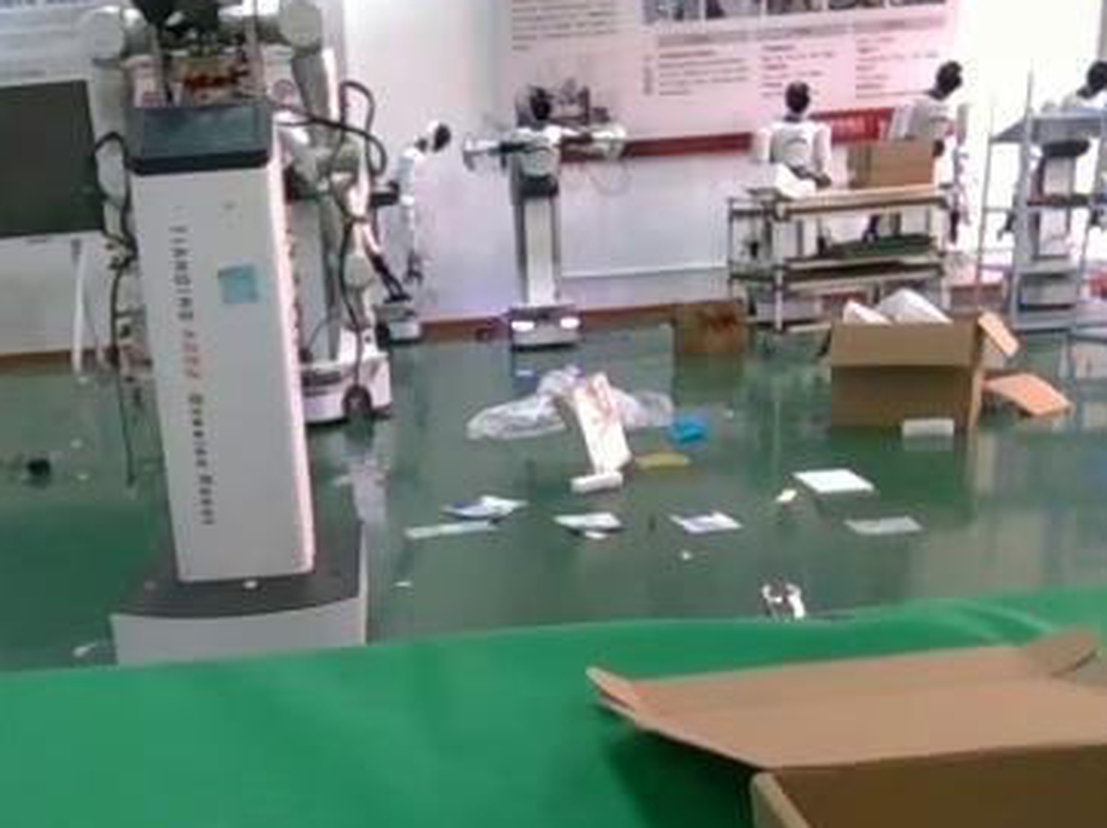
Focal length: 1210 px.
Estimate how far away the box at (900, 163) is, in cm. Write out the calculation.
True span ≈ 36.8 cm
Endpoints: (851, 166), (933, 162)
Apparent span = √((933 − 851)² + (166 − 162)²) = 82 px
Depth = focal length × true span ÷ apparent span = 1210 × 36.8 ÷ 82 = 543.0 cm
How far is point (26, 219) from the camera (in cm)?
616.1
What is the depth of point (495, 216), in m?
6.36
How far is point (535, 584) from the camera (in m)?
3.16
